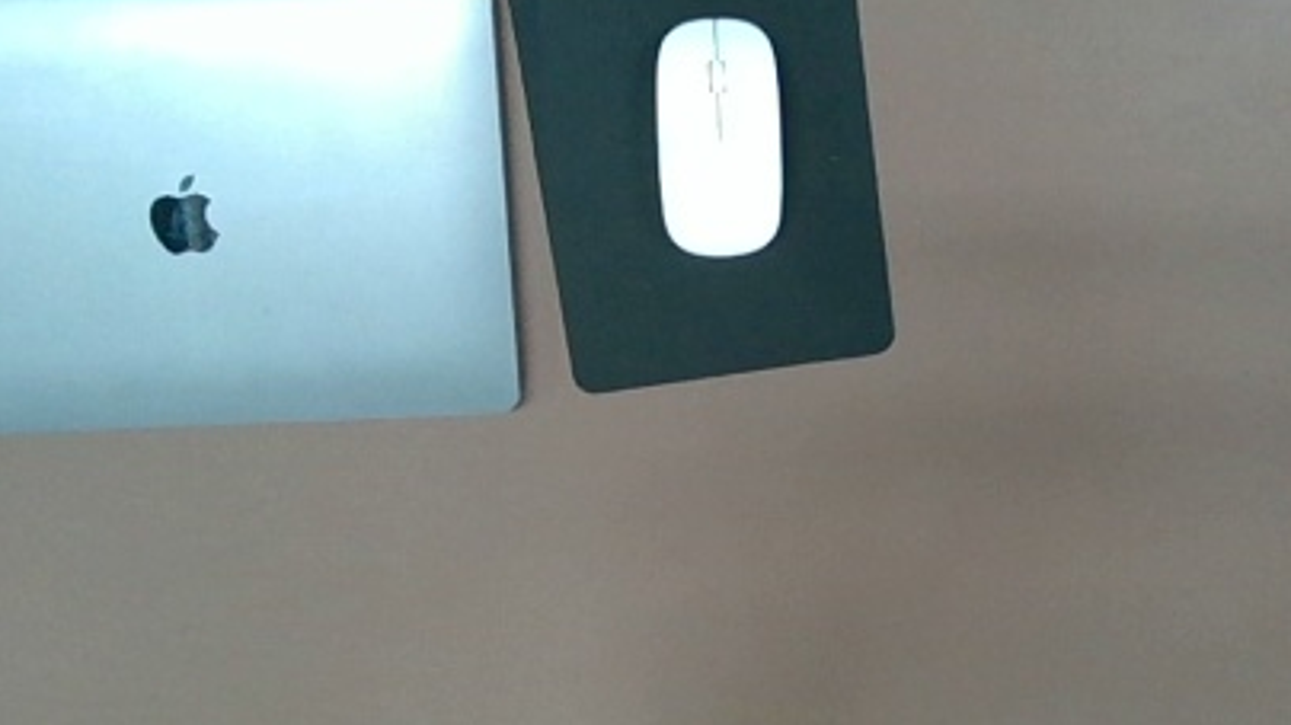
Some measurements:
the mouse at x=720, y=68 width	0.057 m
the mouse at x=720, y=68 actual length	0.112 m
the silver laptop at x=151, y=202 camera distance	0.576 m
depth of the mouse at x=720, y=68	0.580 m
